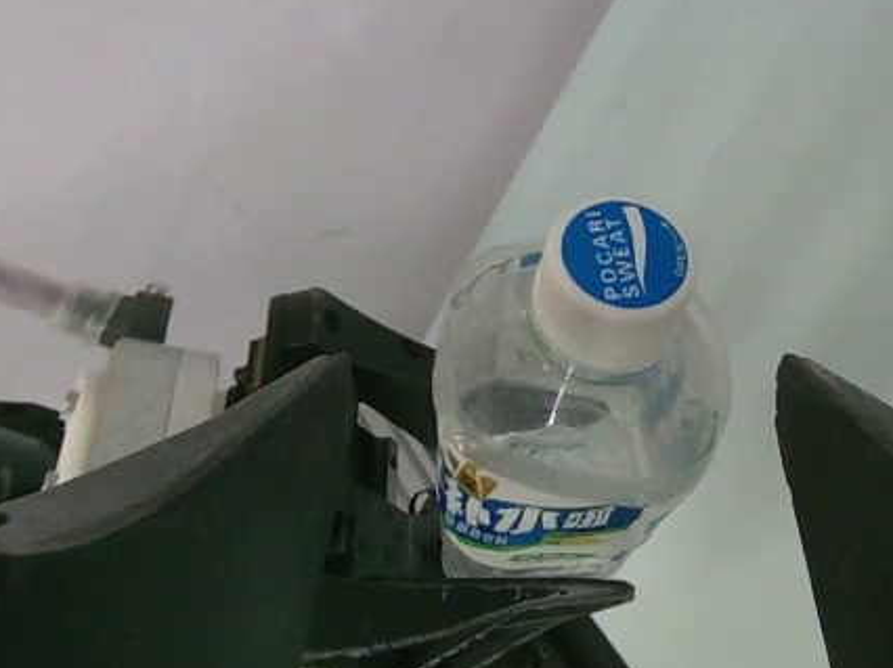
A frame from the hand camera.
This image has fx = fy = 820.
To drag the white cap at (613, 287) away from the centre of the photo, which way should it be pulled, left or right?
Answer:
right
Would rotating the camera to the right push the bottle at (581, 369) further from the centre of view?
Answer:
no
